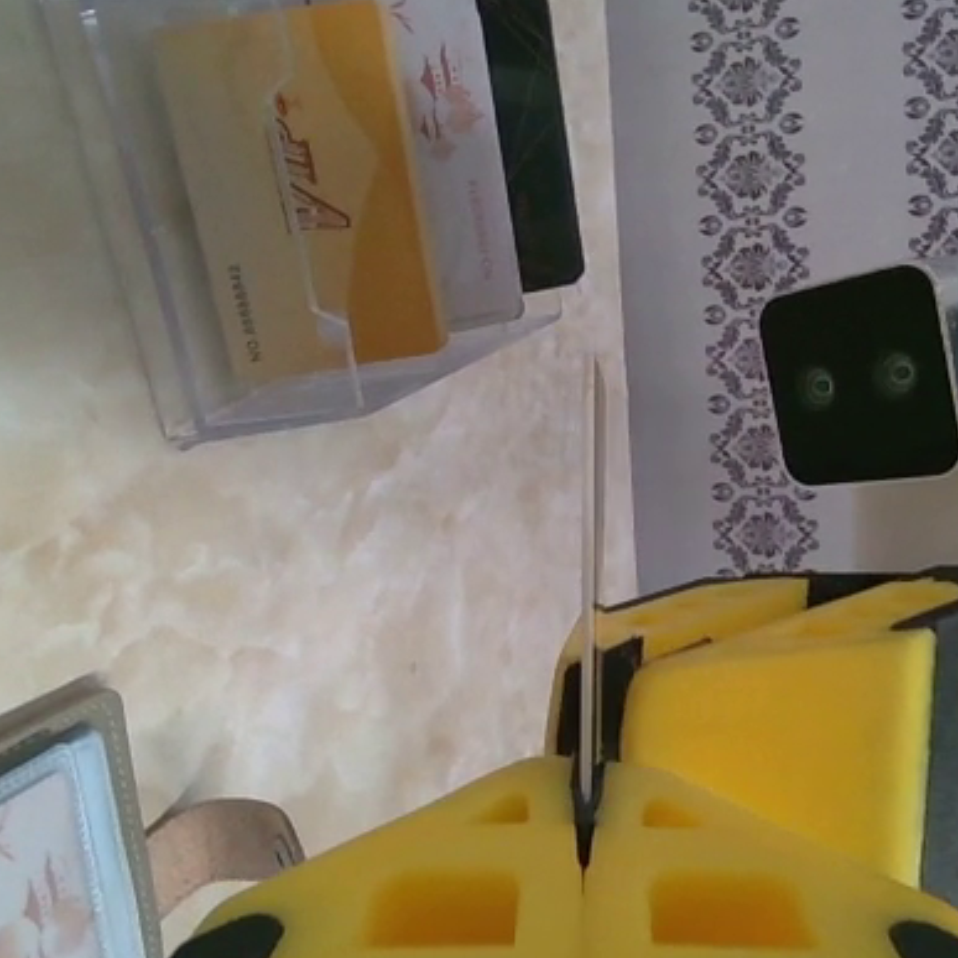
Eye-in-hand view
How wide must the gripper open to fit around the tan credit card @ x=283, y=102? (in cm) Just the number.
5.4
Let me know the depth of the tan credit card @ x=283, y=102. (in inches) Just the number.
9.0
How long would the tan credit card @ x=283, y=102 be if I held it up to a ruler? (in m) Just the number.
0.084
